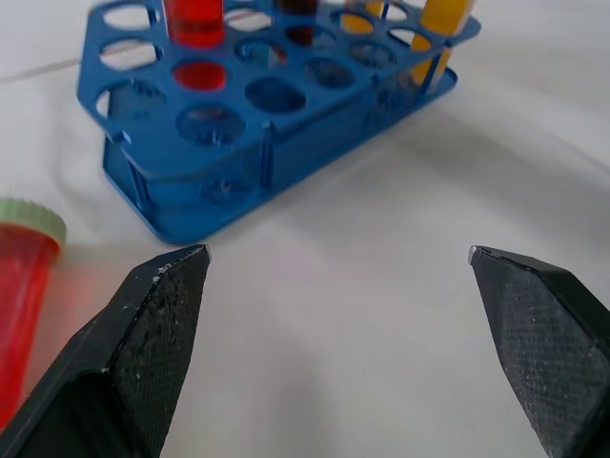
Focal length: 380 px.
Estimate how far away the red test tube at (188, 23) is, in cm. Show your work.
Real size ~ 2.6 cm
Edges: (167, 23), (222, 23)
Apparent size = 222 - 167 = 55 px
Distance from the camera = focal length * real size / apparent size = 380 * 2.6 / 55 = 18.0 cm
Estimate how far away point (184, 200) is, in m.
0.180
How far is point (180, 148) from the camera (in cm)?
14.4
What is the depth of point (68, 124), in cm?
20.4
